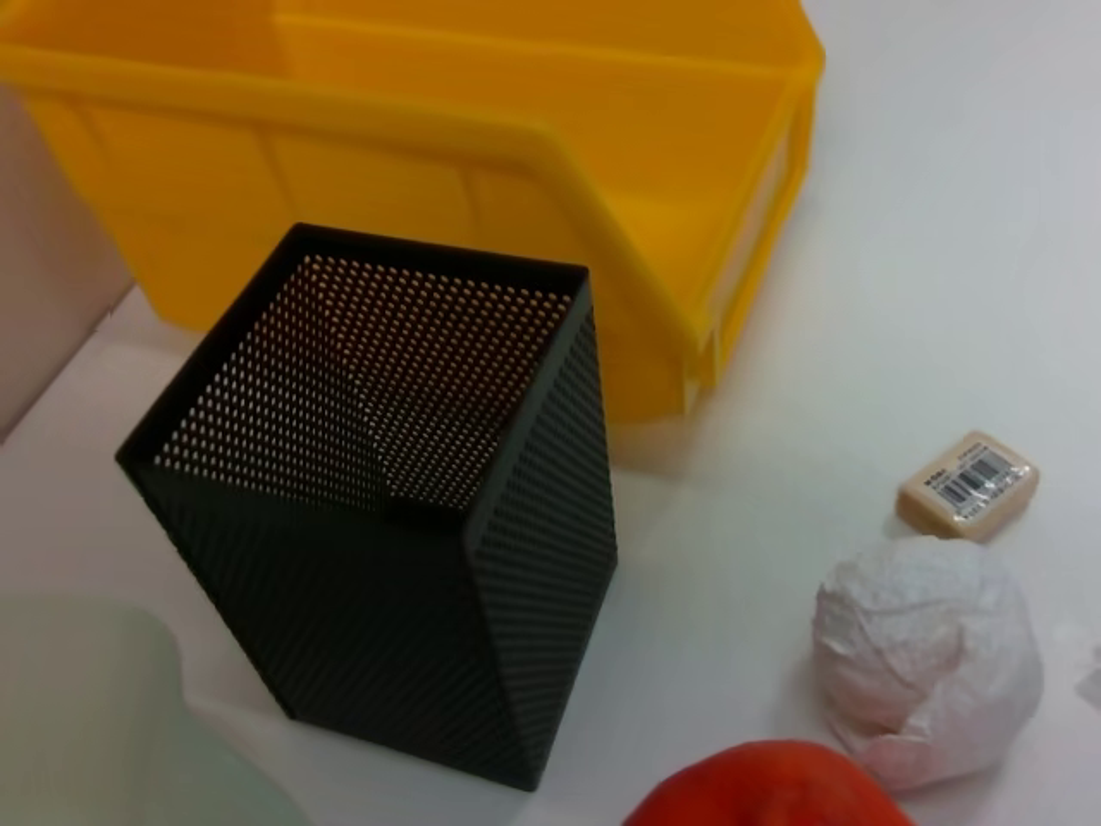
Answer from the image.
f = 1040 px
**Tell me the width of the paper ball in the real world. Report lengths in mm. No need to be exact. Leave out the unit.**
49

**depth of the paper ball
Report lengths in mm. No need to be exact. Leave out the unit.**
228

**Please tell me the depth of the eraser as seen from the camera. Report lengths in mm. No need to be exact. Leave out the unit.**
287

